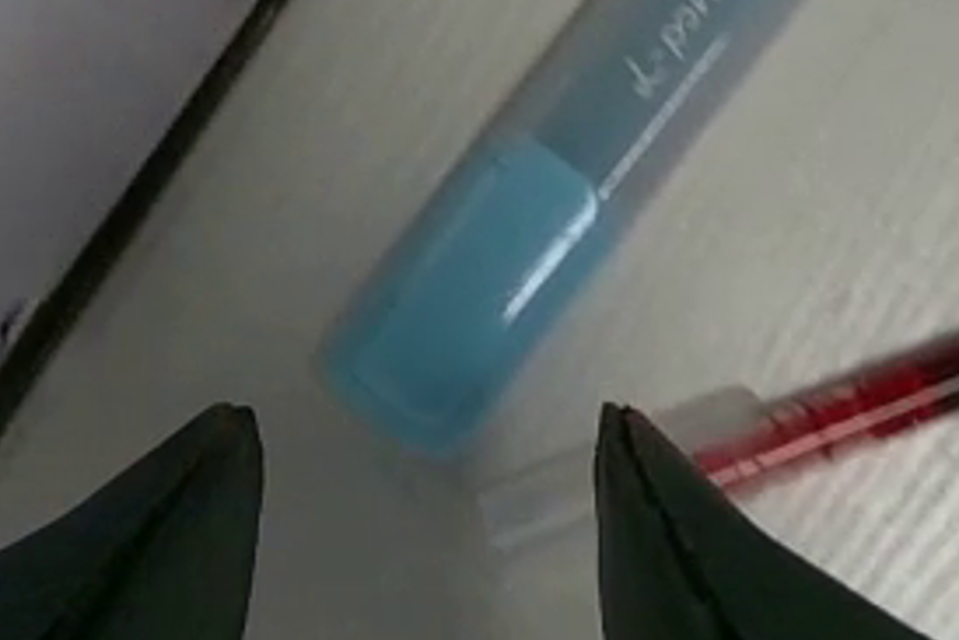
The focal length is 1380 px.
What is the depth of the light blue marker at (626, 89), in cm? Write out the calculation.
True span ~ 2.4 cm
Opposite edges: (557, 36), (690, 138)
Span in the image = sqrt((690 - 557)**2 + (138 - 36)**2) = 168 px
Depth = focal length * true span / span in the image = 1380 * 2.4 / 168 = 19.7 cm
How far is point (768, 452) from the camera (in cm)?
19.6
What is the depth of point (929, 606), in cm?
20.0
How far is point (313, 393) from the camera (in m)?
0.20
